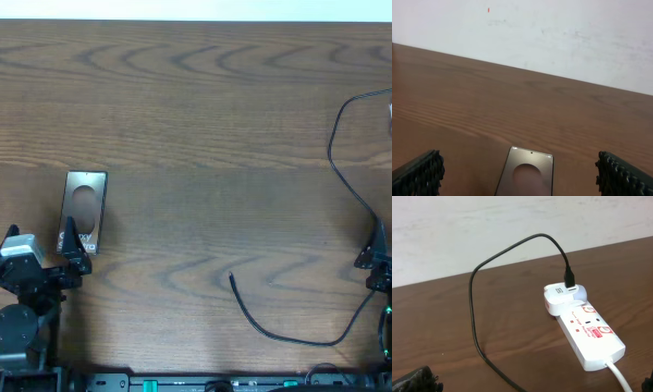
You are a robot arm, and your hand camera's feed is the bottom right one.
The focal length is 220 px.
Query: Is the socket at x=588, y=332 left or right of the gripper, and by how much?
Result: Right 72 millimeters
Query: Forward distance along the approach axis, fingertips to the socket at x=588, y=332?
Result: 193 millimeters
